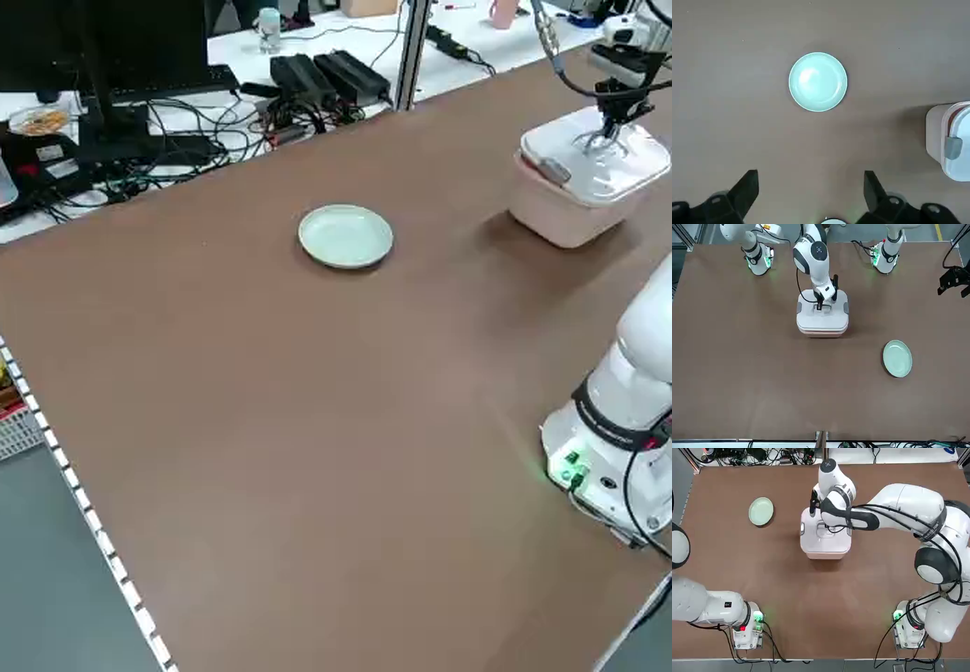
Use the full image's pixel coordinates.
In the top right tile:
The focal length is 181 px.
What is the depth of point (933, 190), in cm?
71.0
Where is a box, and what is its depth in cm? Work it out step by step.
Pixel: (937, 140)
Edge pixels: (947, 104), (947, 176)
Size in the image = 176 - 104 = 72 px
Actual size ~ 22.4 cm
Distance = focal length * actual size / size in the image = 181 * 22.4 / 72 = 56.3 cm
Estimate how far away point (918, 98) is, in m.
0.650
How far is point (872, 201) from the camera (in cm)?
11.4
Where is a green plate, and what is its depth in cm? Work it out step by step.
Pixel: (817, 81)
Edge pixels: (818, 52), (818, 111)
Size in the image = 111 - 52 = 59 px
Actual size ~ 20.0 cm
Distance = focal length * actual size / size in the image = 181 * 20.0 / 59 = 61.4 cm
